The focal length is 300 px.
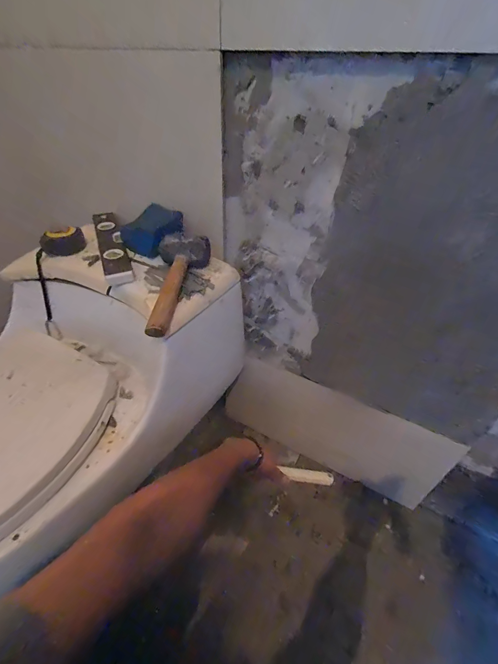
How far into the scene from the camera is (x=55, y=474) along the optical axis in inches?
17.01

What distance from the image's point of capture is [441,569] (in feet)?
2.29

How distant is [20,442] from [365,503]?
0.81 m

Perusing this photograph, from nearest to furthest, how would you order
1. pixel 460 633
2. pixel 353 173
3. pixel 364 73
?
pixel 364 73, pixel 353 173, pixel 460 633

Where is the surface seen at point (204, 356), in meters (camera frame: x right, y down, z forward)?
(-0.089, 0.050, 0.615)

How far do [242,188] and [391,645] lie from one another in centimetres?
105.2

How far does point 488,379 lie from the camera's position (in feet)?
1.80

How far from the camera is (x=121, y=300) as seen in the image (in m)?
0.59

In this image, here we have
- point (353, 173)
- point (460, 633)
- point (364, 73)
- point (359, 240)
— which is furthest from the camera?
point (460, 633)

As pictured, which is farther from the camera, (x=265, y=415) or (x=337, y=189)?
(x=265, y=415)

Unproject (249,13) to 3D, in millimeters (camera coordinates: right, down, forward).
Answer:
(1, -475, 455)

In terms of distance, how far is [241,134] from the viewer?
0.53m

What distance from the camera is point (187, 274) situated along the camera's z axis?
1.879 ft

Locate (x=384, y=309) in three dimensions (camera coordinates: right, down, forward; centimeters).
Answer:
(26.6, -4.4, 59.5)

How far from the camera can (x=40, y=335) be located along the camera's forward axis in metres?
0.57

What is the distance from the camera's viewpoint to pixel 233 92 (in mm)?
496

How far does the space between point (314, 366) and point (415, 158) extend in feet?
1.52

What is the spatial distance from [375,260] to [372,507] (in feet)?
2.18

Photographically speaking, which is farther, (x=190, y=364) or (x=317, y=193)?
(x=190, y=364)

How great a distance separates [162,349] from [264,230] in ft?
1.00

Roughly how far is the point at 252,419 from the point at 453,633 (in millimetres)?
635

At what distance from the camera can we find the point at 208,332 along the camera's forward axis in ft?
1.97

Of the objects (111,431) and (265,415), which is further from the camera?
(265,415)
